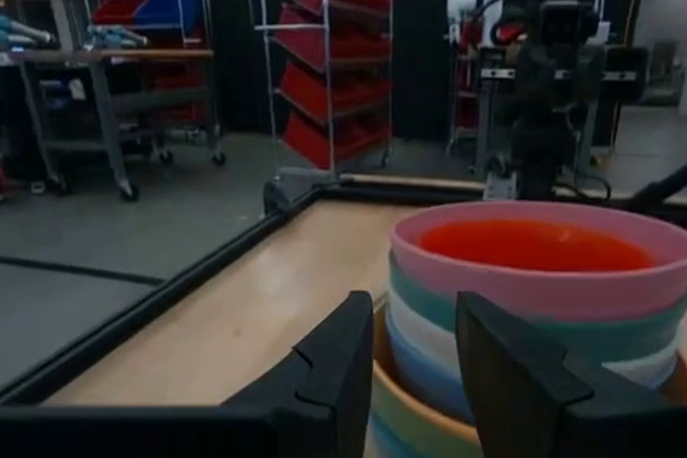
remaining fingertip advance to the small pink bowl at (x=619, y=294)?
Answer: 6.5cm.
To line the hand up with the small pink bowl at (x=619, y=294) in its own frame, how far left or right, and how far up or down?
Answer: 8.5cm right, 2.9cm down.
